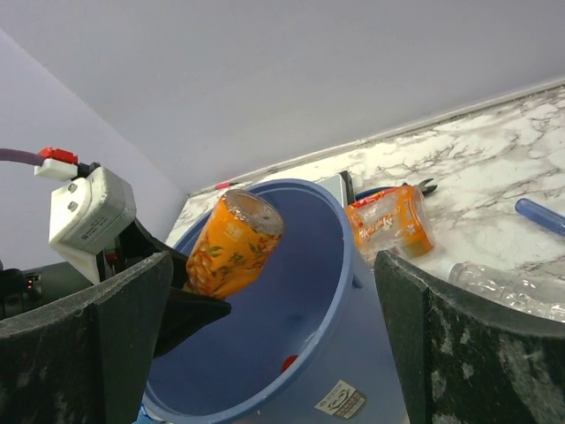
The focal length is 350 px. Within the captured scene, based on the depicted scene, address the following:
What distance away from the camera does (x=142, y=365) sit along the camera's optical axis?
11.9 centimetres

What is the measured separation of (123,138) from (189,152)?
8.03 inches

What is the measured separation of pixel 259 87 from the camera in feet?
2.599

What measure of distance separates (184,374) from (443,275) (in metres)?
0.344

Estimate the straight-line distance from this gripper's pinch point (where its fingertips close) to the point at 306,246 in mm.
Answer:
293

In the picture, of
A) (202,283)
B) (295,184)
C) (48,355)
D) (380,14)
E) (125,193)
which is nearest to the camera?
(48,355)

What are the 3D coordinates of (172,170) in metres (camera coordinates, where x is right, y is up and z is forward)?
(-0.357, 0.141, 1.096)

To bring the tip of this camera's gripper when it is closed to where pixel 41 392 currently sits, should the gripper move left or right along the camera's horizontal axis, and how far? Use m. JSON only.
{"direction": "left", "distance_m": 0.045}

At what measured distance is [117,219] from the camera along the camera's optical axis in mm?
214

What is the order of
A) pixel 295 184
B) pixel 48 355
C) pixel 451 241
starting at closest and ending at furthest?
pixel 48 355, pixel 295 184, pixel 451 241

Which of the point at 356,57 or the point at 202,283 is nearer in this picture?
the point at 202,283

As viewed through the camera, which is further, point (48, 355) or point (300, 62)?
point (300, 62)

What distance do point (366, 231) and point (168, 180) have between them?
0.771 m

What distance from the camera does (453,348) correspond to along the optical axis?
0.080 m

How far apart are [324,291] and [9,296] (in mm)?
362

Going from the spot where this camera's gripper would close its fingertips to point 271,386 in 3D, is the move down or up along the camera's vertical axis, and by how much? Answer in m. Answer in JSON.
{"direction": "down", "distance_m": 0.093}

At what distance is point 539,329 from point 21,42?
1.136m

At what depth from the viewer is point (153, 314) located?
12.9cm

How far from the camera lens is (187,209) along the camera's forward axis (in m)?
1.076

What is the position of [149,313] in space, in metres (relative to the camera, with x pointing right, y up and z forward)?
(-0.049, -0.036, 0.125)

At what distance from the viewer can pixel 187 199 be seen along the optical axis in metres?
1.166

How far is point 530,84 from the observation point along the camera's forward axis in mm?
643

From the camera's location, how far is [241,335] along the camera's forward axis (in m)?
0.459

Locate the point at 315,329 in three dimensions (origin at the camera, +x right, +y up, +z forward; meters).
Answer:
(0.046, -0.176, 0.526)

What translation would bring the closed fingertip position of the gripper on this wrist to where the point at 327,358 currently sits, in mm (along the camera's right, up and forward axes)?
(36, -82, 95)

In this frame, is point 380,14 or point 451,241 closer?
point 451,241

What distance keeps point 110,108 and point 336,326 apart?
0.954m
